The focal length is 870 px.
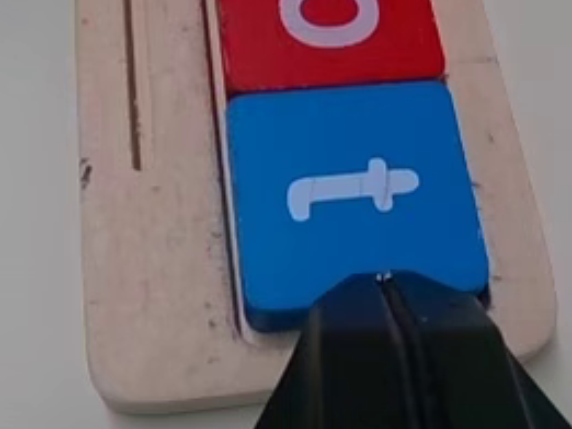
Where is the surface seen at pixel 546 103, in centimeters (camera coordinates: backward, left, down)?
(-14.1, -4.3, -1.8)

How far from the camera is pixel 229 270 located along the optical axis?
0.122 m

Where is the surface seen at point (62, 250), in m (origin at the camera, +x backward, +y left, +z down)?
(-0.126, 0.032, 0.005)

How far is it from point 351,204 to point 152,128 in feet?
0.107

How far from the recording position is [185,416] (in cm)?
11.7

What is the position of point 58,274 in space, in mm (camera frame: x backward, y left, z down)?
(-124, 33, 9)

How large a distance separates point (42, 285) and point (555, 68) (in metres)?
0.089

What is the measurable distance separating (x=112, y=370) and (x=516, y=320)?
0.056 m

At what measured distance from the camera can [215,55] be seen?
0.438 ft

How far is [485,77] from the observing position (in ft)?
0.460

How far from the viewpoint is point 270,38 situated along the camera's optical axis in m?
0.130

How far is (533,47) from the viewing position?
14.5cm

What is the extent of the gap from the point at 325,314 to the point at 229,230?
40 millimetres

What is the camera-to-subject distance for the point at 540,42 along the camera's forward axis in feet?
0.479

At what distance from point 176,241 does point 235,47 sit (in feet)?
0.101

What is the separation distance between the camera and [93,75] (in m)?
0.133

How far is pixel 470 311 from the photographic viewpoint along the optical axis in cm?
8.1
